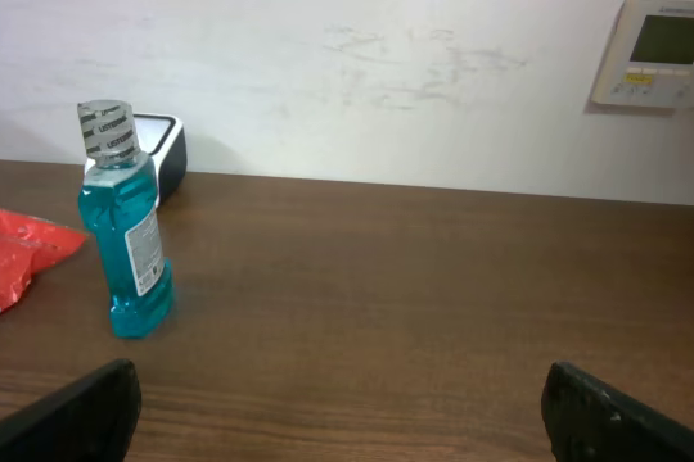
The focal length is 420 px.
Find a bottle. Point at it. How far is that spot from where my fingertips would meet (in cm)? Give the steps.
Where the fingertips would meet: pixel (338, 382), depth ≈ 9.5 cm
Bottle: pixel (118, 191), depth ≈ 27.2 cm
Ahead = object depth - fingertip depth = 27.2 - 9.5 = 17.7 cm
Right of the fingertips ≈ -14.4 cm
Down from the fingertips ≈ -5.9 cm
Total distance = √(ahead² + right² + down²) = √(17.7² + (-14.4)² + (-5.9)²) = 23.6 cm
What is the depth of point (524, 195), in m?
0.633
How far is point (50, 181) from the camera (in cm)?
57.3
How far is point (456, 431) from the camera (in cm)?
27.5
